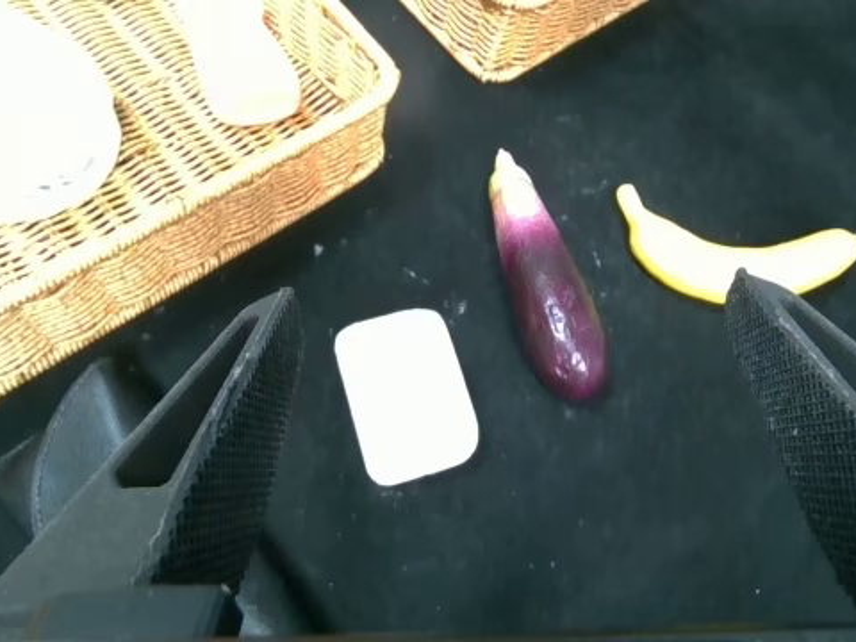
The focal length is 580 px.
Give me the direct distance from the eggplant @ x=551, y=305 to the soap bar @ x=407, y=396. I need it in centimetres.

9.3 centimetres

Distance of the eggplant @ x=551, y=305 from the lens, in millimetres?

318 millimetres

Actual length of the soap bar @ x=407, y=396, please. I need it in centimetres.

8.7 centimetres

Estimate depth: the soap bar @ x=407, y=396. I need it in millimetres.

293 millimetres

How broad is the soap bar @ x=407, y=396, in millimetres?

61 millimetres

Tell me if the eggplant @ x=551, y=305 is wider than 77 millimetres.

No

